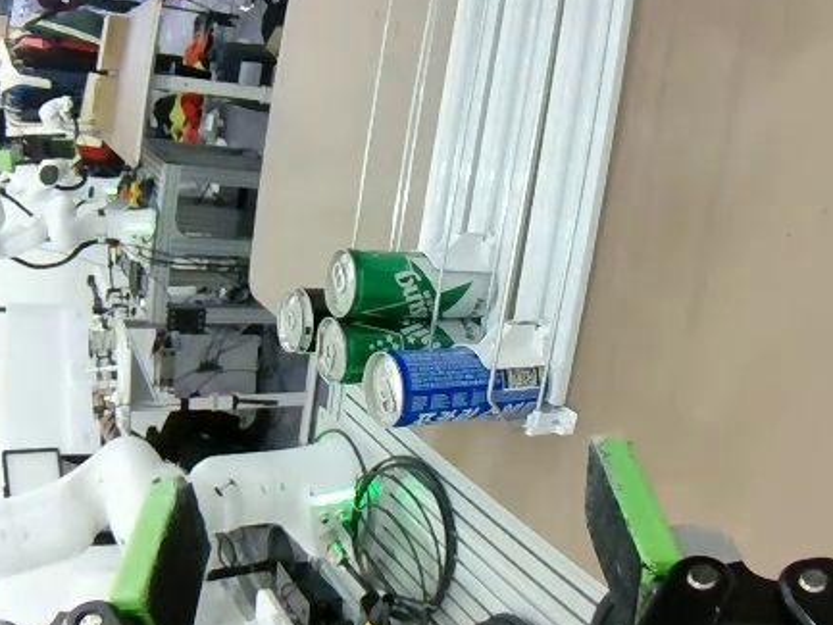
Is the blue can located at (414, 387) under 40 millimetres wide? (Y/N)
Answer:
N
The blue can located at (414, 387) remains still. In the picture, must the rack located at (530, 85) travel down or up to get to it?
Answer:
down
